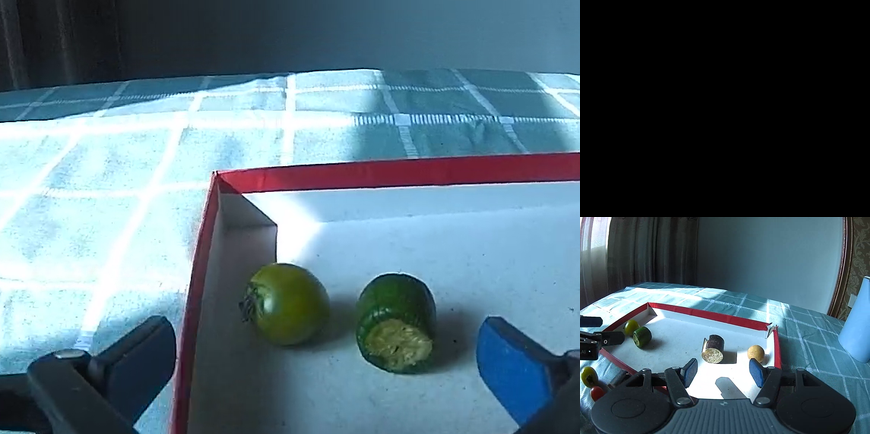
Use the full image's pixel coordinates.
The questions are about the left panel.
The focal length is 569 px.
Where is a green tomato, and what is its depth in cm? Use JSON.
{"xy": [286, 303], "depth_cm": 22.3}
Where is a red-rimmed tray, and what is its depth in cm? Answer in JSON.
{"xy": [496, 162], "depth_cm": 32.8}
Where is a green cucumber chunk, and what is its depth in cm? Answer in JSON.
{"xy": [396, 334], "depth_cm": 21.4}
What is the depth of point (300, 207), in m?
0.322
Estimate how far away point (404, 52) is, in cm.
114.3
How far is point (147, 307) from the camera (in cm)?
25.7
